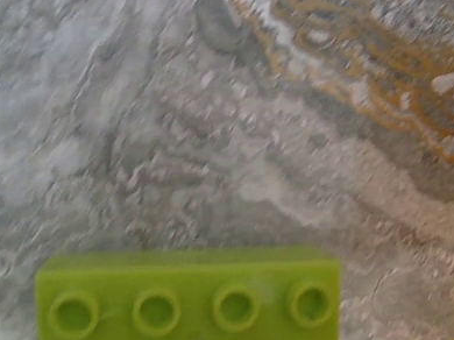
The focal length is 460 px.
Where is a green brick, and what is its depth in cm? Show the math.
Position in the image: (151, 332)
Edge pixels: (40, 338), (336, 322)
Apparent size = √((336 − 40)² + (338 − 322)²) = 296 px
Real size ≈ 6.2 cm
Depth = focal length × real size / apparent size = 460 × 6.2 / 296 = 9.6 cm
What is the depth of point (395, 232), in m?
0.120
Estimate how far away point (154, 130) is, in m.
0.109
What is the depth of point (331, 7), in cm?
11.3
